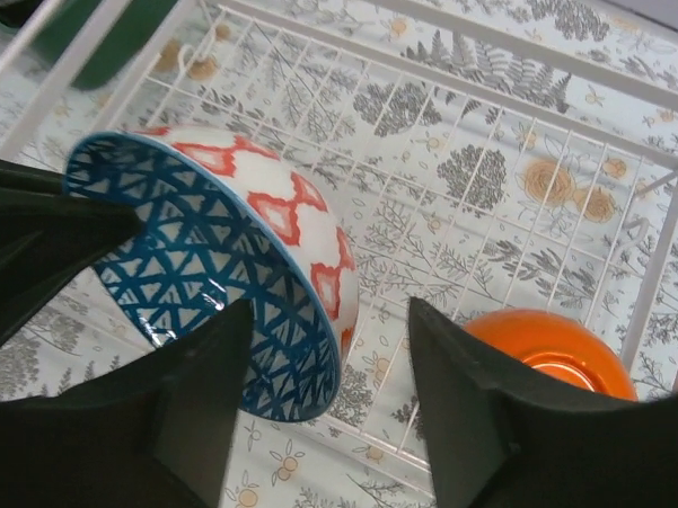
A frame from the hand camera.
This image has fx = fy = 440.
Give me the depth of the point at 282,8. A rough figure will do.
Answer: 41 centimeters
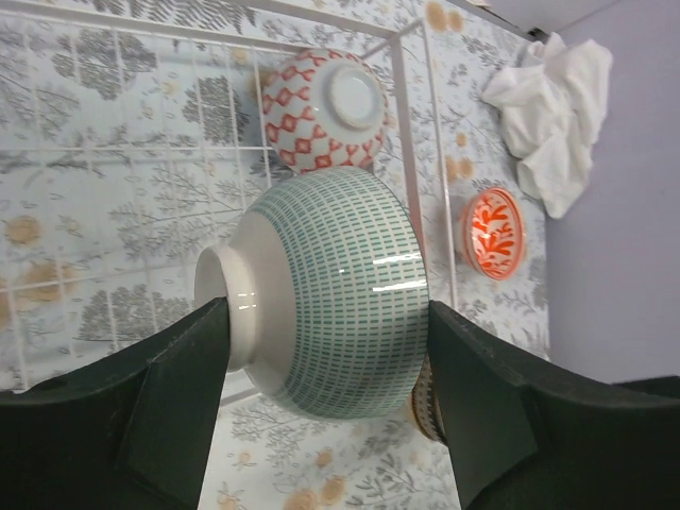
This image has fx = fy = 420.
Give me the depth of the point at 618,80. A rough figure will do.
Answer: 63 centimeters
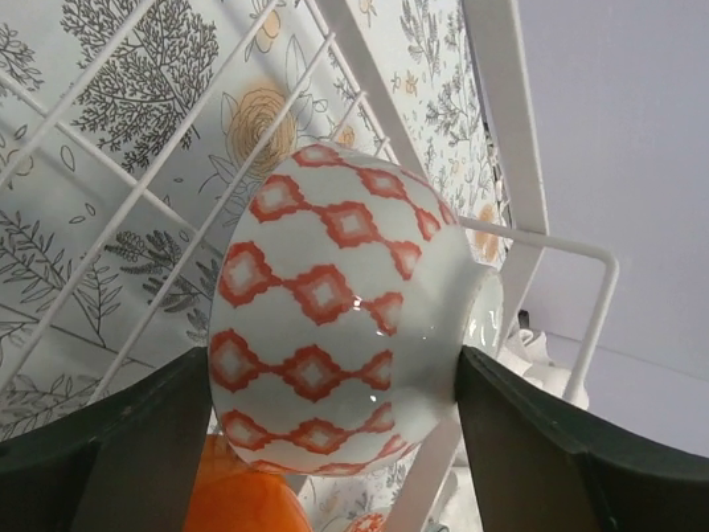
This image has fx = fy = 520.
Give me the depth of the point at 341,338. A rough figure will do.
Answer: 13 centimeters
